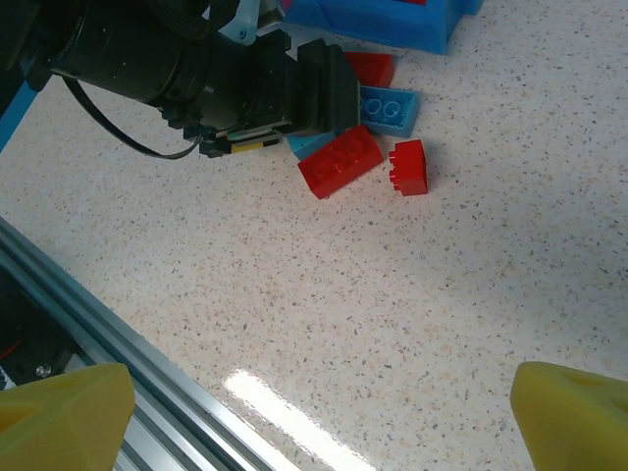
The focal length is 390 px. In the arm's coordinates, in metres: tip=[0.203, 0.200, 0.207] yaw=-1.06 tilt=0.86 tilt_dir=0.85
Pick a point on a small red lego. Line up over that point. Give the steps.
Small red lego: pixel (374, 69)
Spot straight below the gripper: (421, 376)
Offset right in the image ≈ -0.013 m
Offset up in the image ≈ 0.248 m
Image right, in the arm's axes = (cos(yaw), sin(yaw)) = (cos(-1.06), sin(-1.06)) = (0.489, -0.872)
Image up, in the arm's axes = (-sin(yaw), cos(yaw)) = (0.872, 0.489)
Move = offset right × image right + offset up × image up = -0.013 × (0.489, -0.872) + 0.248 × (0.872, 0.489) = (0.210, 0.133) m
Target = tip + move = (0.203, 0.200) + (0.210, 0.133) = (0.413, 0.333) m
Distance to move = √(0.210² + 0.133²) = 0.249 m
Lined up before the move (within 0.02 m)? 0.249 ≥ 0.02, so no
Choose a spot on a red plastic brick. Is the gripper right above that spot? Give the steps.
Red plastic brick: pixel (351, 154)
Spot straight below the gripper: (421, 376)
Offset right in the image ≈ -0.036 m
Offset up in the image ≈ 0.169 m
Image right, in the arm's axes = (cos(yaw), sin(yaw)) = (cos(-1.06), sin(-1.06)) = (0.489, -0.872)
Image up, in the arm's axes = (-sin(yaw), cos(yaw)) = (0.872, 0.489)
Move = offset right × image right + offset up × image up = -0.036 × (0.489, -0.872) + 0.169 × (0.872, 0.489) = (0.130, 0.114) m
Target = tip + move = (0.203, 0.200) + (0.130, 0.114) = (0.333, 0.314) m
Distance to move = √(0.130² + 0.114²) = 0.173 m
Lined up (within 0.02 m)? 0.173 ≥ 0.02, so no
